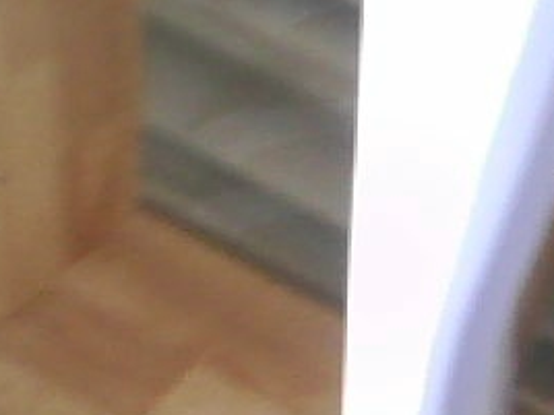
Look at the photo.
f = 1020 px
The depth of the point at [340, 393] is 694 millimetres.
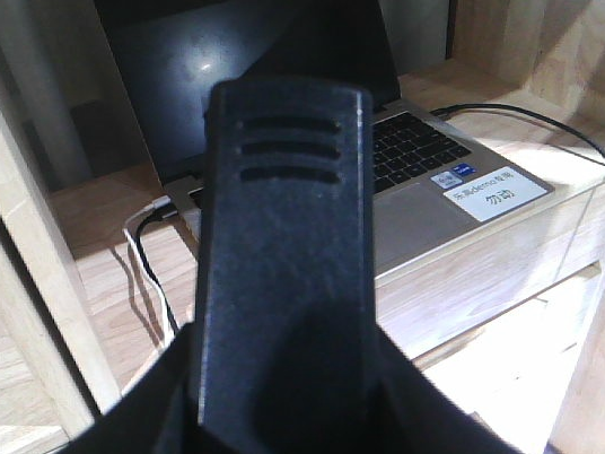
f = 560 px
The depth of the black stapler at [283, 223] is 103 millimetres.
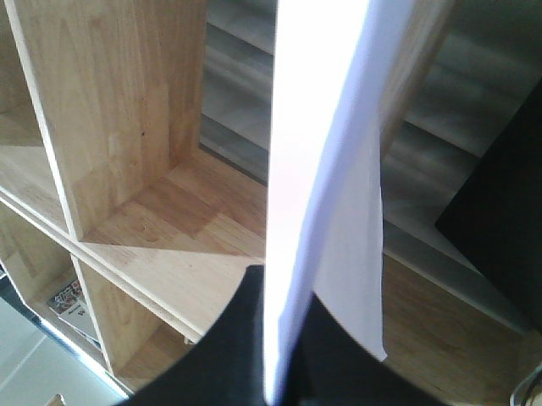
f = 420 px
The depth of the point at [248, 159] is 839 millimetres.
